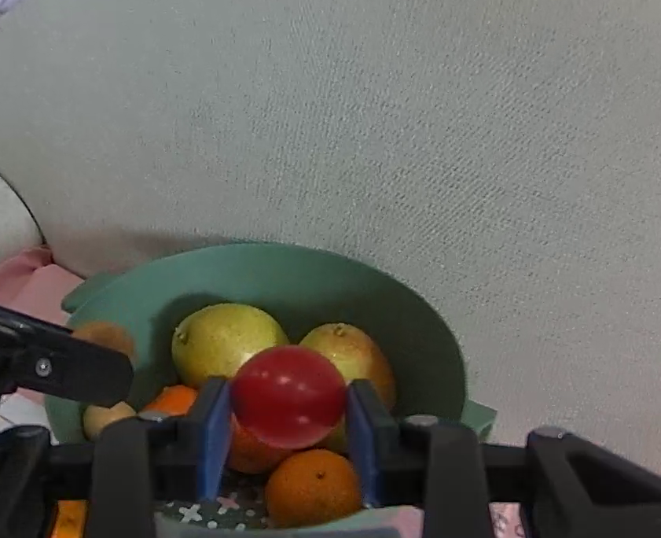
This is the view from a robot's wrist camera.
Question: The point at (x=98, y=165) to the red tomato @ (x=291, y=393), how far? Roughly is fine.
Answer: Looks like 31 cm.

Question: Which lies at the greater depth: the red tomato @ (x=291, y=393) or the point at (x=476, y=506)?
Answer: The red tomato @ (x=291, y=393) is further.

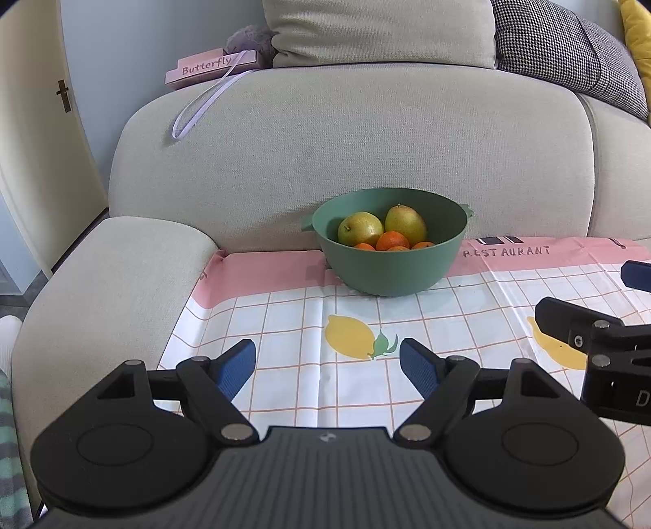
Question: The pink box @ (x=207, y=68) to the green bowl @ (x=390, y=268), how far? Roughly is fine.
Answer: Looks like 49 cm.

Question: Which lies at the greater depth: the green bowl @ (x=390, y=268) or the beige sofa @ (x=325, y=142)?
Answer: The beige sofa is further.

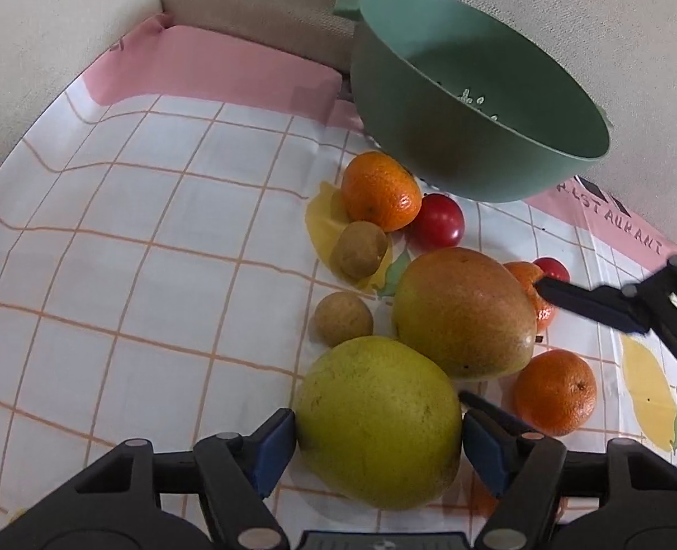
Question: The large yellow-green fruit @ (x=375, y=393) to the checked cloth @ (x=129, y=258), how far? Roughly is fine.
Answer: Looks like 14 cm.

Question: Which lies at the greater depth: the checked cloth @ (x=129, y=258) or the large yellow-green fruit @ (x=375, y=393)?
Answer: The checked cloth is further.

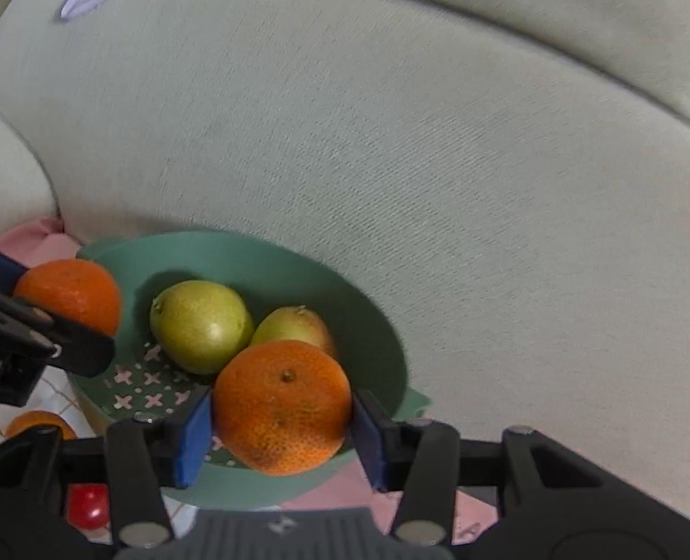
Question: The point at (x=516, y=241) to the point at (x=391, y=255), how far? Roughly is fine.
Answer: Looks like 8 cm.

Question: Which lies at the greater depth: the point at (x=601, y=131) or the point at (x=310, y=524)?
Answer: The point at (x=601, y=131) is further.

